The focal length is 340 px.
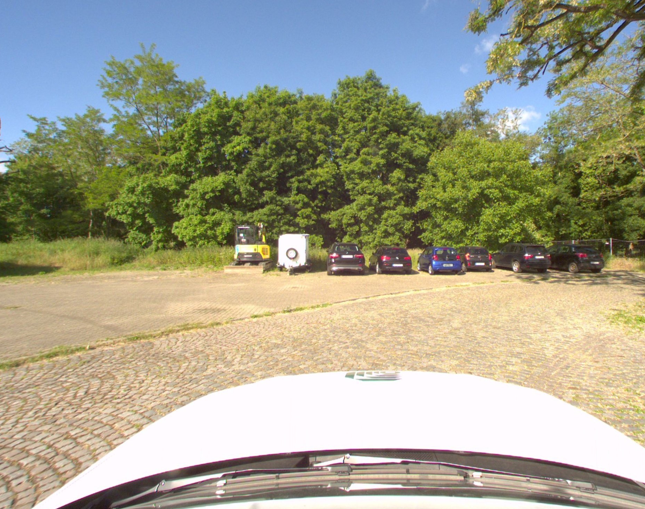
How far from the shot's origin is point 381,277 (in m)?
15.6

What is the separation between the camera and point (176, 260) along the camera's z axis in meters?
22.1

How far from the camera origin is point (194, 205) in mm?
28781

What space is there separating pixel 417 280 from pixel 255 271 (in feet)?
27.8

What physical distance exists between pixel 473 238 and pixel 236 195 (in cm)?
2156

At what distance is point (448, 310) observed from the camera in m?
7.49

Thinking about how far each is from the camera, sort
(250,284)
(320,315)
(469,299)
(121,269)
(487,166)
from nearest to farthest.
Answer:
(320,315)
(469,299)
(250,284)
(121,269)
(487,166)

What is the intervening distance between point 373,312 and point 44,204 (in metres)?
60.1

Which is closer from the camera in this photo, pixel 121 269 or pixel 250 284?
pixel 250 284

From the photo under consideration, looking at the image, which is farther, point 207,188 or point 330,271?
point 207,188

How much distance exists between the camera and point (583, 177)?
3607 centimetres

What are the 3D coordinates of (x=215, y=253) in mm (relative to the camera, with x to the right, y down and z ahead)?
(-6529, -72, 22343)

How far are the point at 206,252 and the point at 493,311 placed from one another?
1826cm

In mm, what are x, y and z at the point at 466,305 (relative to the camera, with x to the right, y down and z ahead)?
(3687, 1288, 8222)

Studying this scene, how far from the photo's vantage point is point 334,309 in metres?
8.19

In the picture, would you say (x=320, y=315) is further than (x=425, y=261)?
No

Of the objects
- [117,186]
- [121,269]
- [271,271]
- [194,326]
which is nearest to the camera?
[194,326]

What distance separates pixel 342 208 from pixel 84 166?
2576cm

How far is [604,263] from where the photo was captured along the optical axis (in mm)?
16883

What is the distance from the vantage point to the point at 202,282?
14659 mm

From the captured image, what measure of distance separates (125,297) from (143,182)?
20.9m

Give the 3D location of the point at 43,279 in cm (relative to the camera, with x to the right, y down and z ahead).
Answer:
(-1144, 99, 1590)

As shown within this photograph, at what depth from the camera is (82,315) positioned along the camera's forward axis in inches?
330
